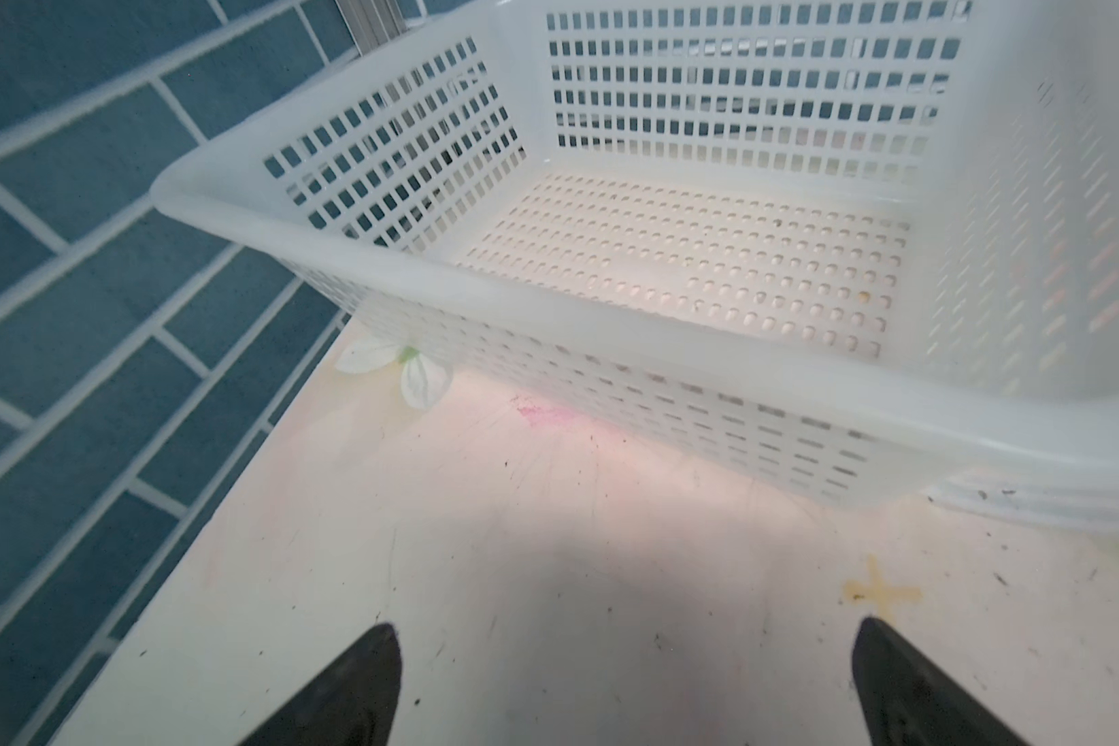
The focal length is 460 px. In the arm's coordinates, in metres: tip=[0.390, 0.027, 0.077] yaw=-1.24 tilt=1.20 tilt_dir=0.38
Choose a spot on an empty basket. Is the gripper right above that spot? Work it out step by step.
Empty basket: at (624, 325)
Going straight down, the gripper lands at: (647, 699)
Error right in the image ≈ 0.005 m, after correcting for the viewing angle (in raw pixels, the point is left of the landing spot)
Error up in the image ≈ 0.051 m
Image right, in the arm's axes = (cos(yaw), sin(yaw)) = (cos(-1.24), sin(-1.24)) = (0.325, -0.946)
Image up, in the arm's axes = (-sin(yaw), cos(yaw)) = (0.946, 0.325)
Move = error right * image right + error up * image up = 0.005 * (0.325, -0.946) + 0.051 * (0.946, 0.325) = (0.050, 0.012) m
Target = tip + move = (0.390, 0.027) + (0.050, 0.012) = (0.440, 0.039) m
Distance to move = sqrt(0.050^2 + 0.012^2) = 0.051 m
Lined up (within 0.02 m)? 0.051 >= 0.02, so no
